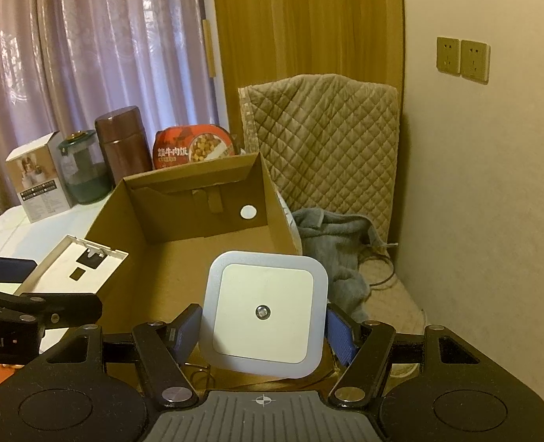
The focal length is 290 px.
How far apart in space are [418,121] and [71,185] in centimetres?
92.4

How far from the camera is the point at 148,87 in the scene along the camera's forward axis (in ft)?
4.248

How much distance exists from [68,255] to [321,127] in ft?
2.087

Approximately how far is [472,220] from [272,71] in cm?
60.0

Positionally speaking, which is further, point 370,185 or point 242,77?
point 370,185

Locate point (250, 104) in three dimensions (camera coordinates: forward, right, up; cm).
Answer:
(64.0, -4.7, 26.8)

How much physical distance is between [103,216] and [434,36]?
808 mm

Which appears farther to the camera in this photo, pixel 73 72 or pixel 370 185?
pixel 73 72

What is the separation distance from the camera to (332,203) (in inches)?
31.19

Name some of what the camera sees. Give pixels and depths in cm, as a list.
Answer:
- small white round sticker (248, 212): 47.6 cm
- quilted beige cover (323, 136): 71.1 cm
- square white night light (264, 313): 13.1 cm

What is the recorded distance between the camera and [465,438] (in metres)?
0.035

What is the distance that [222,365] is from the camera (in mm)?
119

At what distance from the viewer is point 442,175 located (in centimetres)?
67.9

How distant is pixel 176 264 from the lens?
431 millimetres

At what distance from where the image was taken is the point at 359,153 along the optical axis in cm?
74.3

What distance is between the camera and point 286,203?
2.493 ft

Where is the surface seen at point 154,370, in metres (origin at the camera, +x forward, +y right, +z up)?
(0.063, -0.029, -0.037)
